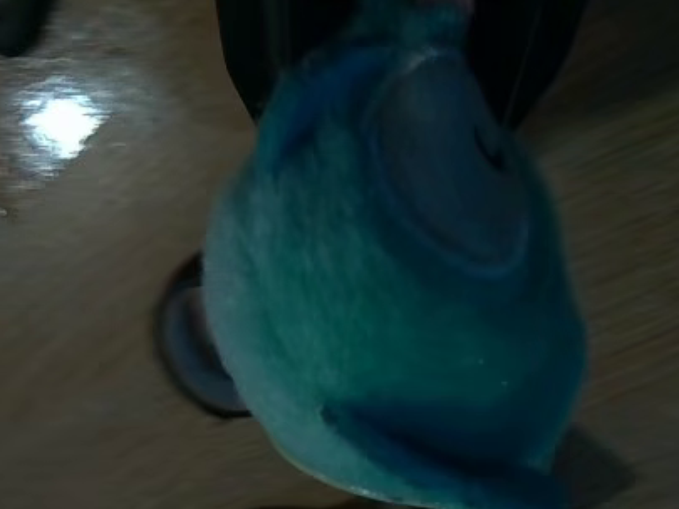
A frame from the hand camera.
**Question:** Compared with the spot at pixel (421, 357), is the spot at pixel (114, 61) farther from the camera?
**Answer:** Yes

**Question:** distance the spot at pixel (118, 322) and the spot at pixel (421, 357)
Give it in inches.
**Answer:** 6.4 inches

**Question:** which one closer to camera, the spot at pixel (673, 317) or the spot at pixel (145, 442)?
**Answer:** The spot at pixel (673, 317)

**Question:** What distance is the spot at pixel (644, 305) from the camera at? Give it in inches.
**Answer:** 7.2 inches

**Question:** Give me the range from the camera to the spot at pixel (247, 91). Give it in inches.
**Answer:** 2.9 inches

